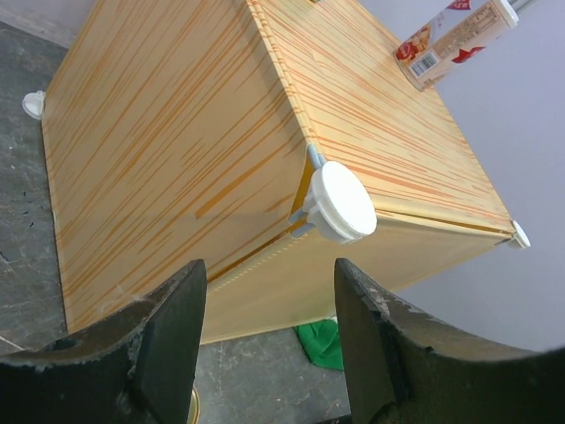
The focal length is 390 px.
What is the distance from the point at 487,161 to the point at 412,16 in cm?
32.7

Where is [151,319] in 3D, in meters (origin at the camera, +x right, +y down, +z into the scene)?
(-0.030, 0.025, 0.087)

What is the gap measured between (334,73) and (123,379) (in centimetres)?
24.9

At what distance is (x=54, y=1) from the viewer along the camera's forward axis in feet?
1.572

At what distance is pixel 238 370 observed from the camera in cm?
46.9

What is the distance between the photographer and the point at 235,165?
0.695 ft

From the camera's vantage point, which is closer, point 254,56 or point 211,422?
point 254,56

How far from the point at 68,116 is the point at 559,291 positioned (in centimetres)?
82.5

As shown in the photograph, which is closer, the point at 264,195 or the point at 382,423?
the point at 382,423

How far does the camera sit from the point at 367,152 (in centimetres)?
23.7

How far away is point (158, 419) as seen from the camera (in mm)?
84

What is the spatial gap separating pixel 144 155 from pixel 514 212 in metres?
0.740

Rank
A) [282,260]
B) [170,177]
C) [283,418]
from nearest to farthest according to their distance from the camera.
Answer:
[282,260]
[170,177]
[283,418]

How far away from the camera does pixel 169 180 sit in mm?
254

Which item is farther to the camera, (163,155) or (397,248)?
(397,248)

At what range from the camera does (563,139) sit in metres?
0.728

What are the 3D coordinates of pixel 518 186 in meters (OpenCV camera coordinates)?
(0.463, -0.050, 0.765)

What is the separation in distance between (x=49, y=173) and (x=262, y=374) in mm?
346

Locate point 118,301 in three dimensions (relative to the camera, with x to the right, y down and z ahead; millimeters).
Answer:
(-124, 68, 290)

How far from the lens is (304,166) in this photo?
0.592 feet

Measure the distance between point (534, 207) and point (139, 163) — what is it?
74.7cm

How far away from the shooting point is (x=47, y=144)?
1.381ft

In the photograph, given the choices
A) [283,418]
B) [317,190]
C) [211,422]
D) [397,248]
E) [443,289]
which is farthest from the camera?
[443,289]
